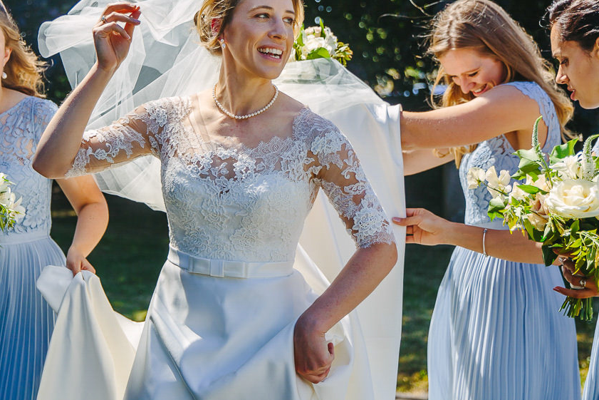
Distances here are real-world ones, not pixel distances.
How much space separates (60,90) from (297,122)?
1124cm

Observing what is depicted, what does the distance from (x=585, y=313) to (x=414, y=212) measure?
888 millimetres

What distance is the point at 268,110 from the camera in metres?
3.19

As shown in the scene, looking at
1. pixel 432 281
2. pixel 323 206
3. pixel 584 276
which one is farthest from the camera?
pixel 432 281

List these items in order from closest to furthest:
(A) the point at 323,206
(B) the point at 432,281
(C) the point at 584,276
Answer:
(C) the point at 584,276
(A) the point at 323,206
(B) the point at 432,281

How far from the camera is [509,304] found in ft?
12.6

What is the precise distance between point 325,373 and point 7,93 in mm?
2340

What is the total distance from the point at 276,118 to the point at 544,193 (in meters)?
0.94

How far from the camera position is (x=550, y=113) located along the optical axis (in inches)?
153

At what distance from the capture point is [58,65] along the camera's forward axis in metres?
11.9

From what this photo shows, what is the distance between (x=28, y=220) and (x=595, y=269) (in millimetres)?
2601

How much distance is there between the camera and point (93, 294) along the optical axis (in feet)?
11.6

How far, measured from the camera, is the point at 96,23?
3641mm

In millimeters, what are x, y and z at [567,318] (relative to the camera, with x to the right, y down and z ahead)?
(1156, 510, 3967)

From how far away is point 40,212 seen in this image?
4.27 meters

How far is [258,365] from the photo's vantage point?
2.94m

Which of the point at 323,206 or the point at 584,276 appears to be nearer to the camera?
the point at 584,276

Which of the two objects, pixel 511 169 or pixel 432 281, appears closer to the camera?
pixel 511 169

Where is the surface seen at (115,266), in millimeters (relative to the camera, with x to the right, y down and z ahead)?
(-2476, 892, 11993)

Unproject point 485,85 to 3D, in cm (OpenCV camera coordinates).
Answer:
(82, -50, 399)

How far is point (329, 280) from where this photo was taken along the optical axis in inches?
148

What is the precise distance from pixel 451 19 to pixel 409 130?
598mm

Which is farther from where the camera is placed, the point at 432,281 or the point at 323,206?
the point at 432,281
